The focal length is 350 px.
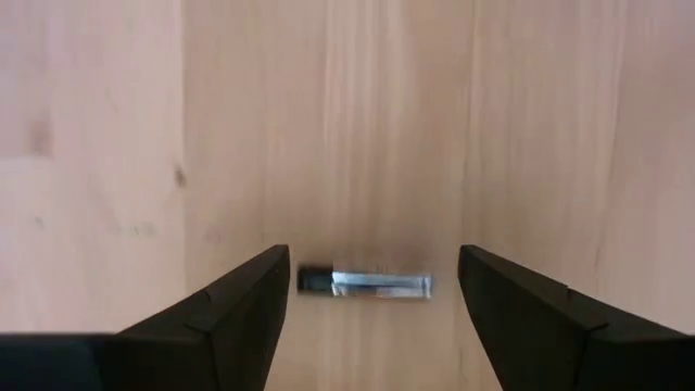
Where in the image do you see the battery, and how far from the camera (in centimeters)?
(365, 284), 11.9 centimeters

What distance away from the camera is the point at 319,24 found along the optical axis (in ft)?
0.368

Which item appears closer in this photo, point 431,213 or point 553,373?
point 553,373

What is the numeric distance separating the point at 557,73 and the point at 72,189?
6.54 inches

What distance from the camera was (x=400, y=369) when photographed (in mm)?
122

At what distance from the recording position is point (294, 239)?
4.68 inches

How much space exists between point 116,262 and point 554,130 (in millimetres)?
154

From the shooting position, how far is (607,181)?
113 millimetres

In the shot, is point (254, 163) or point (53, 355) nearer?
point (53, 355)

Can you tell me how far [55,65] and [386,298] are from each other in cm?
13.6

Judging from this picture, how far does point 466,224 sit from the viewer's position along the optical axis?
11.6cm

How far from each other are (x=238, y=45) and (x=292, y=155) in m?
0.040

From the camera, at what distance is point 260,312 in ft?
0.252

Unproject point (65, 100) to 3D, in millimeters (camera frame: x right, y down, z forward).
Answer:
(-96, -33, 118)

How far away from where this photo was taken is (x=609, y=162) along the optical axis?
0.369 ft

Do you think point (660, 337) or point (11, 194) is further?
point (11, 194)

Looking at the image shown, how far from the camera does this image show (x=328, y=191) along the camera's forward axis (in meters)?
0.117

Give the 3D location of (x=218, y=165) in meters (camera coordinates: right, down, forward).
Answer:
(-0.044, -0.011, 0.118)
